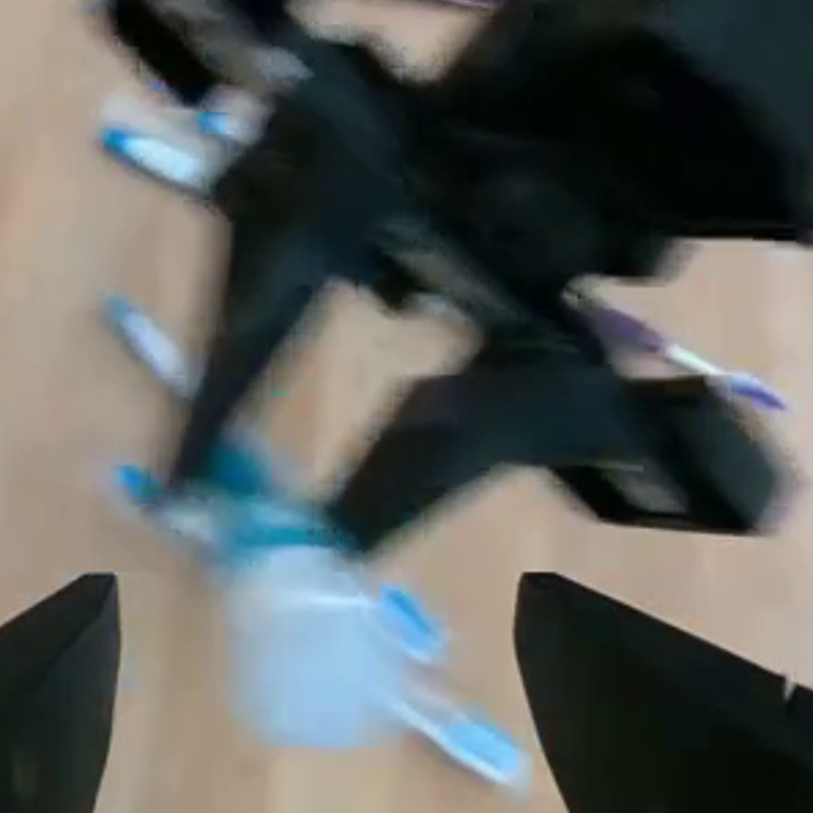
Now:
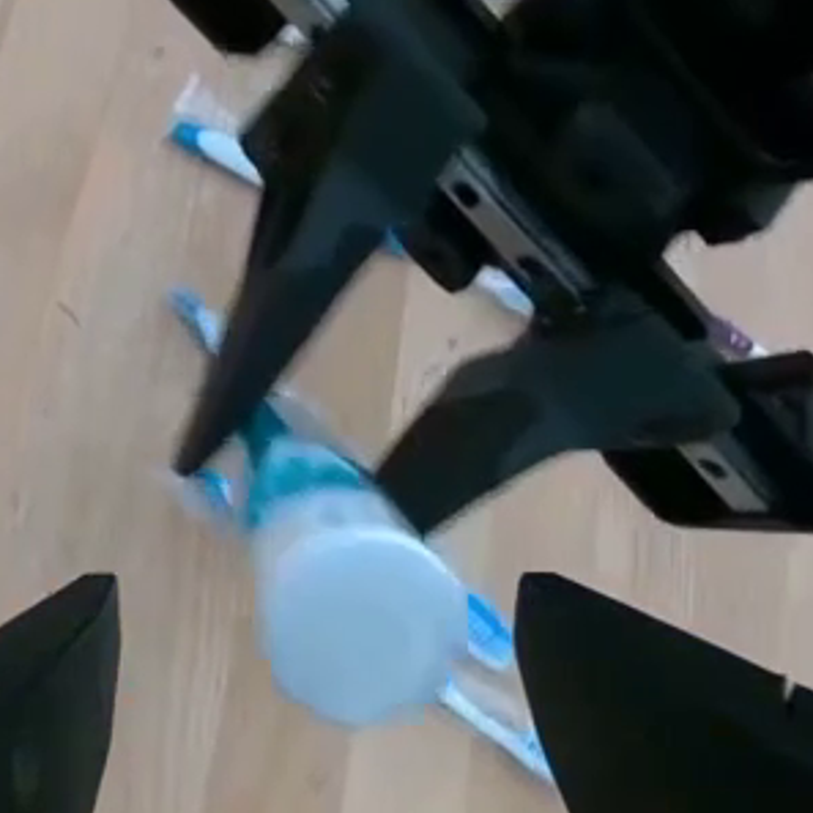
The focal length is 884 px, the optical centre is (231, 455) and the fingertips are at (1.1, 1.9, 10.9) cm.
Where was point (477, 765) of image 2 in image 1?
[407, 755]
